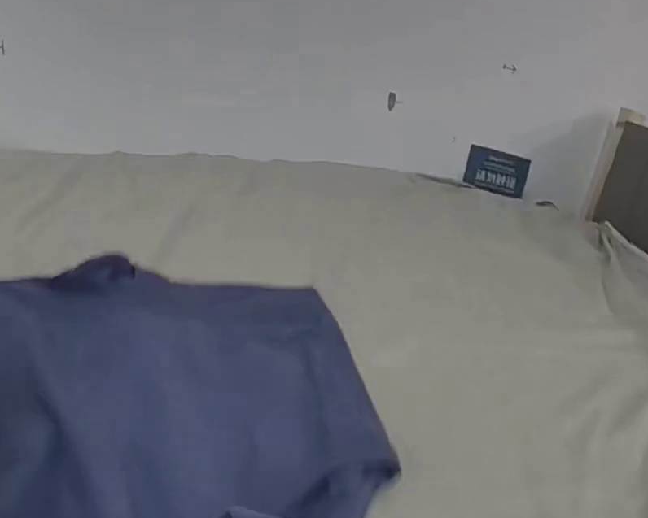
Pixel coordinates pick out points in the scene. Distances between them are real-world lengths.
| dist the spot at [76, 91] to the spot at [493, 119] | 101.2 centimeters |
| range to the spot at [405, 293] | 51.1 centimeters |
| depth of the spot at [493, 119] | 111.2 centimeters |
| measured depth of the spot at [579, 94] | 109.0 centimeters |
